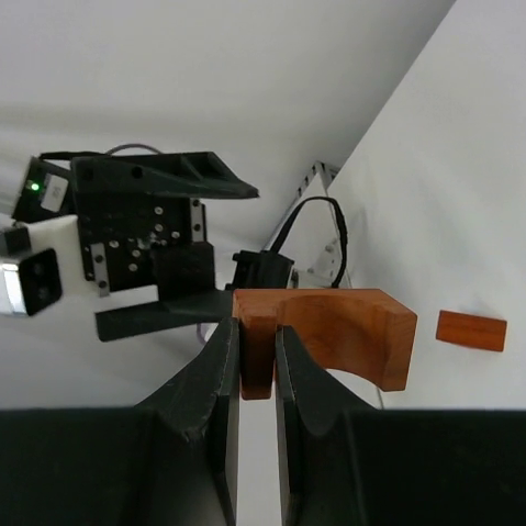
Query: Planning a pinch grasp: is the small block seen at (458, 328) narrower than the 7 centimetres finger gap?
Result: yep
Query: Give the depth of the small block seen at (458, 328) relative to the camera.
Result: 41.0 centimetres
